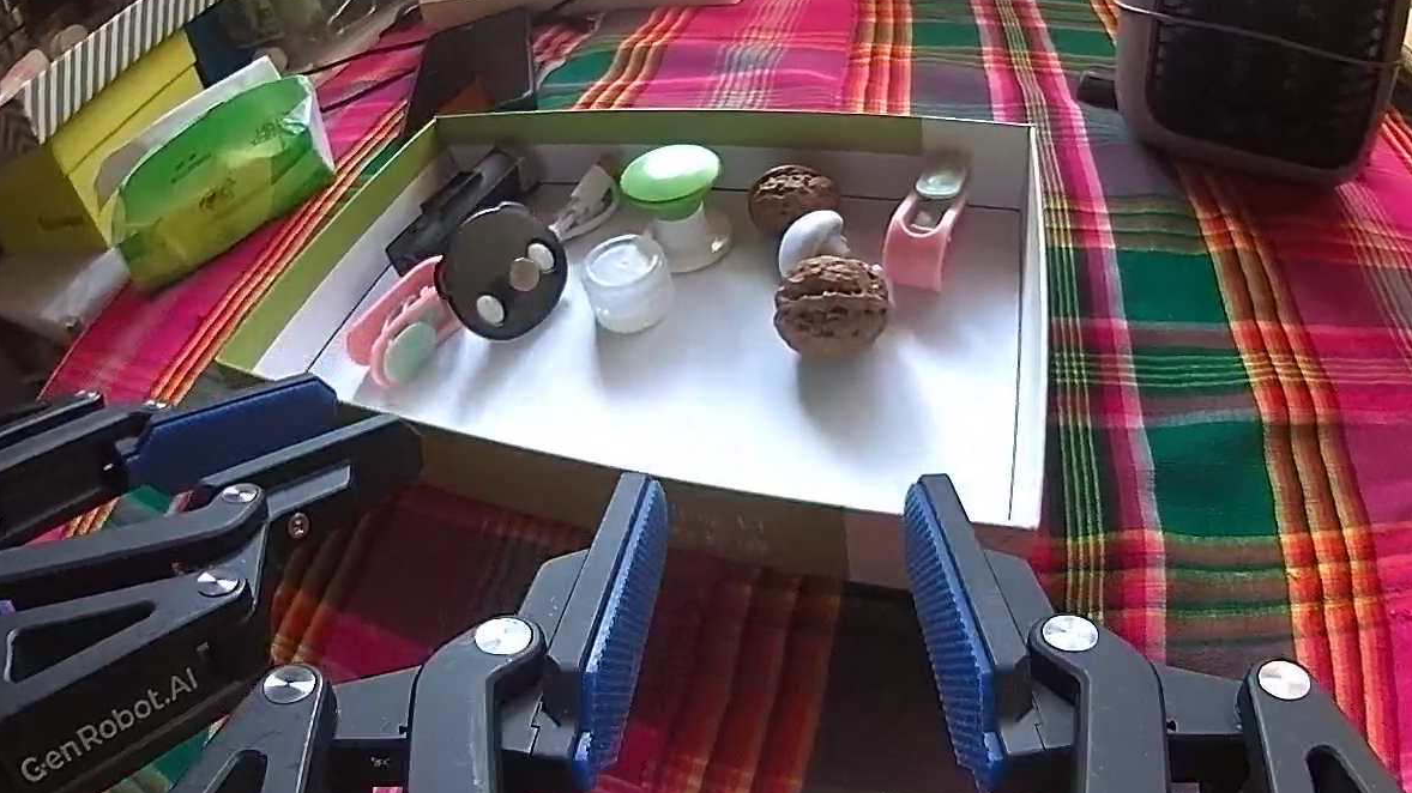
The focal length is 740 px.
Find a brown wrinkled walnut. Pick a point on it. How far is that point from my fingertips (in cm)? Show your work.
Where the fingertips would meet: at (784, 512), depth ≈ 12.9 cm
Brown wrinkled walnut: at (832, 302), depth ≈ 19.3 cm
Ahead = object depth - fingertip depth = 19.3 - 12.9 = 6.4 cm
Right of the fingertips ≈ 1.3 cm
Down from the fingertips ≈ -3.8 cm
Total distance = √(ahead² + right² + down²) = √(6.4² + 1.3² + (-3.8)²) = 7.6 cm
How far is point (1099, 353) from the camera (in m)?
0.202
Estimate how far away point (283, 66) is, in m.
0.500
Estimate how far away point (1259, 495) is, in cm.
16.0
